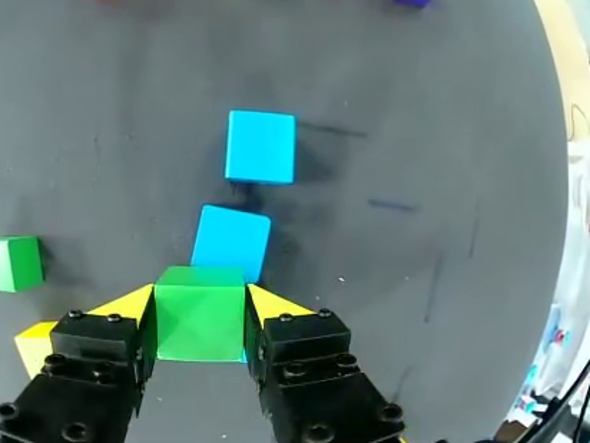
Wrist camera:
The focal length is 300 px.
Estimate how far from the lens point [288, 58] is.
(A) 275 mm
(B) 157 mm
(B)

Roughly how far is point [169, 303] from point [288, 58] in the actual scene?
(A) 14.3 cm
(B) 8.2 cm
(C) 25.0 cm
(A)

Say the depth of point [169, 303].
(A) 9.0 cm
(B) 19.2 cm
(A)

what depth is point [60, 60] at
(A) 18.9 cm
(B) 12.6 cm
(B)

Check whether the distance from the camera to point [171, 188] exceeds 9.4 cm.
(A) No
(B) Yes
(B)

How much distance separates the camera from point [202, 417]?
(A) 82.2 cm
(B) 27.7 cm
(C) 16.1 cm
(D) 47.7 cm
(C)

